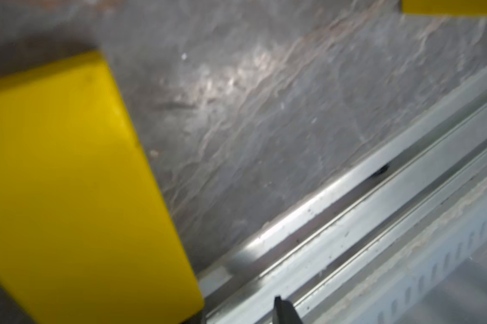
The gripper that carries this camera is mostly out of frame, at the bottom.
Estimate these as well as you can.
[INFO] side shift to align with the metal rail near column 396, row 195 (inches): right by 3
[INFO] the blurred yellow bar near column 36, row 200 left/right of gripper: left
[INFO] camera depth of the metal rail near column 396, row 195 (inches): 5
